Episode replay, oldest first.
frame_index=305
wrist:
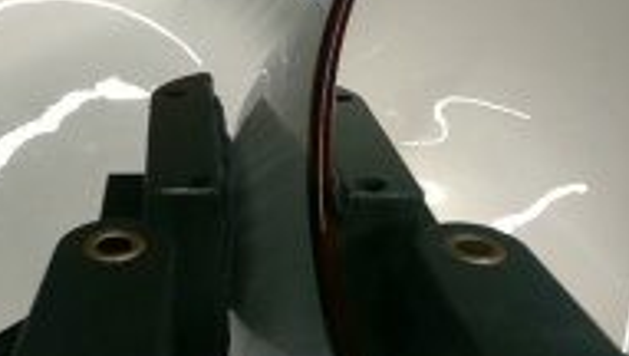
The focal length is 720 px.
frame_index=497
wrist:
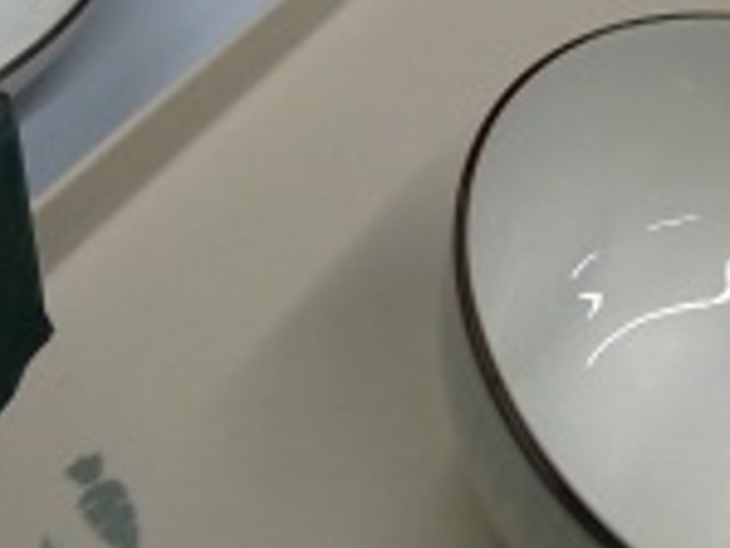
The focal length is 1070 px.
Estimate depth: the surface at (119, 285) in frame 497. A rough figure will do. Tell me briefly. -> Roughly 216 mm.
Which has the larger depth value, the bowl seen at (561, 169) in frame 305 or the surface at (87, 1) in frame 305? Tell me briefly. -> I think the surface at (87, 1) in frame 305.
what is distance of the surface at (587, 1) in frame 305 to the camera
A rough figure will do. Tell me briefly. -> Maybe 123 mm.
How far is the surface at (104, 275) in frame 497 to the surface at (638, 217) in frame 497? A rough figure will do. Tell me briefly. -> Roughly 106 mm in a straight line.
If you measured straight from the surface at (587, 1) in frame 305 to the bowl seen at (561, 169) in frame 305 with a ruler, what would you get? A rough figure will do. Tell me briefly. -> About 36 mm.
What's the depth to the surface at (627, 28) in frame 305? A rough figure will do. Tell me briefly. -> Close to 125 mm.
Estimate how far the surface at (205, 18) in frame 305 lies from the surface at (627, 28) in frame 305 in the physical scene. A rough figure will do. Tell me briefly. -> Just about 156 mm.
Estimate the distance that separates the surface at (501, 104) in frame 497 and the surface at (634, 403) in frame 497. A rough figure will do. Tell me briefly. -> Around 74 mm, point to point.
